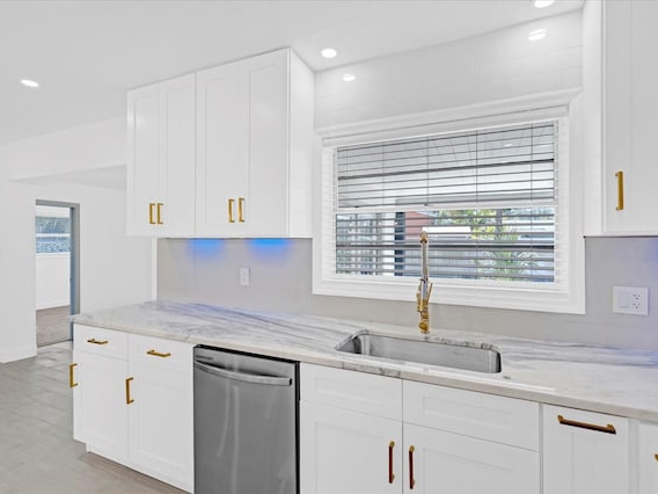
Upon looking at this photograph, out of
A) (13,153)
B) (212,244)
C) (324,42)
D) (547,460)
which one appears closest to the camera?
(547,460)

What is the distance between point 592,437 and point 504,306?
82 centimetres

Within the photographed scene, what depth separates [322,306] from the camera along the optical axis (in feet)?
7.85

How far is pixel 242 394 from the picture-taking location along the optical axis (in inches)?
69.8

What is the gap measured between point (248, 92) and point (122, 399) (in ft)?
6.41

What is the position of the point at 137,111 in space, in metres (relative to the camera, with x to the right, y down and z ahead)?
(-1.35, -0.96, 2.65)

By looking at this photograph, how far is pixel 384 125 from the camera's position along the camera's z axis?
87.4 inches

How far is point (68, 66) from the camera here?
2412 millimetres

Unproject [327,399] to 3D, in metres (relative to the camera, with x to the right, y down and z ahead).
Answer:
(-0.01, 0.66, 1.61)

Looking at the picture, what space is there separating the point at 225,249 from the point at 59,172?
241cm

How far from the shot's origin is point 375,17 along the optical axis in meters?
1.86

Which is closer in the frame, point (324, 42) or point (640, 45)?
point (640, 45)

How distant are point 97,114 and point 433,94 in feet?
9.49

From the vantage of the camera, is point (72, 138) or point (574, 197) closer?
point (574, 197)

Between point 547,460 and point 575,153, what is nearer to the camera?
point 547,460

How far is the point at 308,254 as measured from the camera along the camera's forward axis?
8.00 ft

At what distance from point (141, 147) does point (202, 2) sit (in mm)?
1214

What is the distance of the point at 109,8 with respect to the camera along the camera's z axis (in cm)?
181

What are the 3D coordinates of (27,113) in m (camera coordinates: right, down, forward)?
(-2.63, -1.17, 3.29)

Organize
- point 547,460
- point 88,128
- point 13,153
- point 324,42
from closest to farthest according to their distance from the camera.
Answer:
point 547,460
point 324,42
point 88,128
point 13,153

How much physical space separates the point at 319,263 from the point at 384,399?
3.57 ft

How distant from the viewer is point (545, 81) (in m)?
1.83

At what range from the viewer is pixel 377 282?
2311mm
